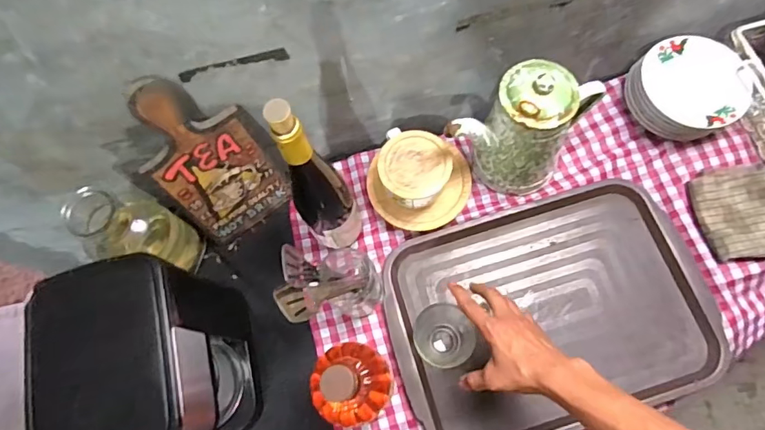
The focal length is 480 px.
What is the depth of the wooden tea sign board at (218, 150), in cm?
63.4
